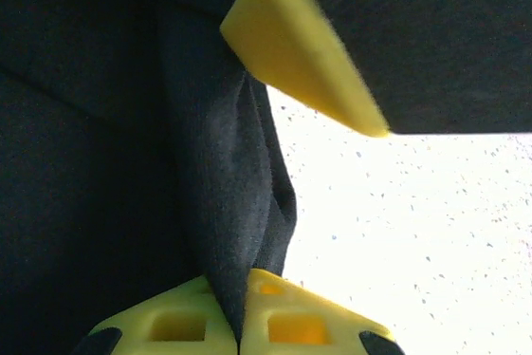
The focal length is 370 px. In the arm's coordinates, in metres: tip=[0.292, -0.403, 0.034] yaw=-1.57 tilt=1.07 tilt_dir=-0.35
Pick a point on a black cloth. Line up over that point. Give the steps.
Black cloth: at (225, 175)
Where the gripper would land: (209, 298)
Offset right in the picture ~ -0.015 m (as if seen from straight overhead; perspective puts the point's pixel right of the landing spot)
Offset up in the picture ~ 0.021 m
Picture right, in the arm's axes = (cos(yaw), sin(yaw)) = (cos(-1.57), sin(-1.57)) = (0.001, -1.000)
Picture up, in the arm's axes = (-sin(yaw), cos(yaw)) = (1.000, 0.001)
Move = offset right * picture right + offset up * picture up = -0.015 * (0.001, -1.000) + 0.021 * (1.000, 0.001) = (0.021, 0.015) m
New position = tip + move = (0.292, -0.403) + (0.021, 0.015) = (0.313, -0.388) m
Length of the move = sqrt(0.021**2 + 0.015**2) = 0.026 m
Lined up before moving (within 0.02 m)? 0.026 >= 0.02, so no
